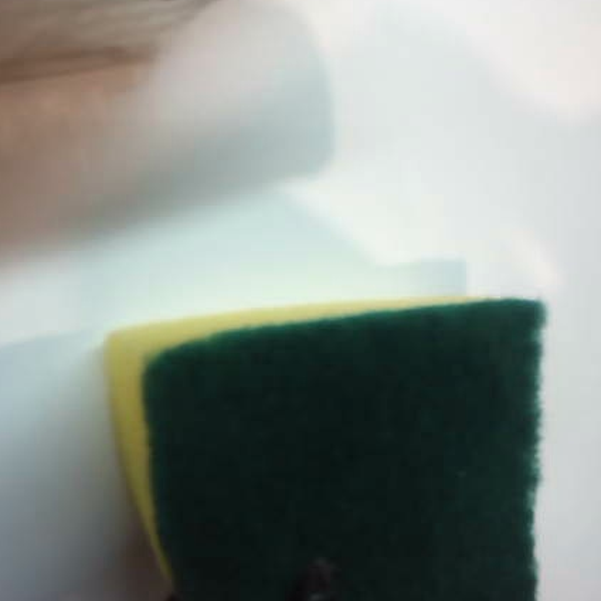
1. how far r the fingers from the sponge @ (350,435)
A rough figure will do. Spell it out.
Three centimetres.
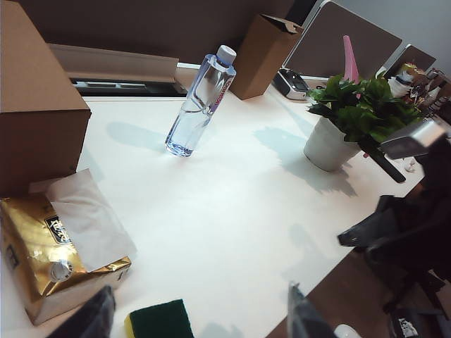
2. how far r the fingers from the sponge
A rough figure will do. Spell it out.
Thirty-two centimetres.
